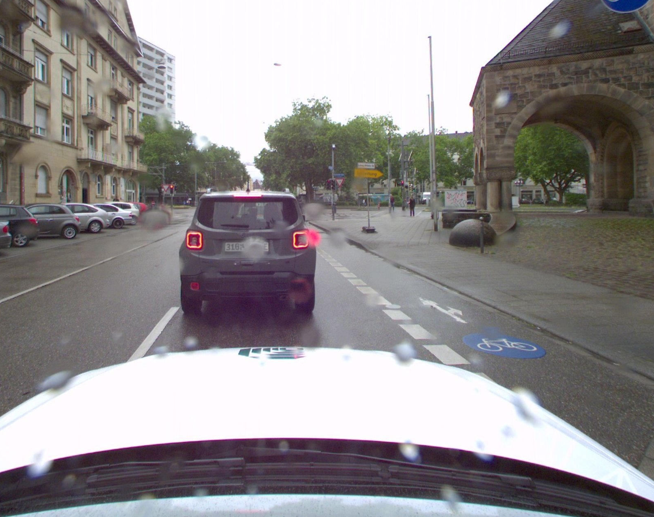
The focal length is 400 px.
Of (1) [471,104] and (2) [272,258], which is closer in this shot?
(2) [272,258]

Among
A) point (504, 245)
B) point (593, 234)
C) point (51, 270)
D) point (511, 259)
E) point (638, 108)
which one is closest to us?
point (51, 270)

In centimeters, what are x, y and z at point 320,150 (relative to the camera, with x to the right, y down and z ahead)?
(-171, -2151, 7816)

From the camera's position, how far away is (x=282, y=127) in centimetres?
7066

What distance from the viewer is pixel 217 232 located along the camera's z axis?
4756 millimetres

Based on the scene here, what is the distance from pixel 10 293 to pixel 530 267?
997 cm

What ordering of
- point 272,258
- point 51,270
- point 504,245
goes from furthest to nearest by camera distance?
point 504,245
point 51,270
point 272,258

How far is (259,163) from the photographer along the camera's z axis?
7209cm

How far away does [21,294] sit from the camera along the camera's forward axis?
20.7ft

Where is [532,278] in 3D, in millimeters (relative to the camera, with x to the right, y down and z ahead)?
(3632, 269, 8083)

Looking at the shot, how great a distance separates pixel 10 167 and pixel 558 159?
66.4m

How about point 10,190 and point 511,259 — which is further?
point 10,190

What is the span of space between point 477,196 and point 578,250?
1340 cm

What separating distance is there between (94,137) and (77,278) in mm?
29495

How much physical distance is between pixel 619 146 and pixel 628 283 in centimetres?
1613

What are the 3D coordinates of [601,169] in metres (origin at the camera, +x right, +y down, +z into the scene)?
(13.09, -4.48, 21.30)

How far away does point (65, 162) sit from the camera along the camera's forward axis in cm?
2566

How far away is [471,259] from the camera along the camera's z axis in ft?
33.3

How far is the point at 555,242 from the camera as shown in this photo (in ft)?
39.1

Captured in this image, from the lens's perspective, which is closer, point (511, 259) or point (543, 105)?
point (511, 259)

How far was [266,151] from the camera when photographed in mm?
74311

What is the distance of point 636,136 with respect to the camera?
17486 millimetres

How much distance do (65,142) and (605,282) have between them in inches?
1236
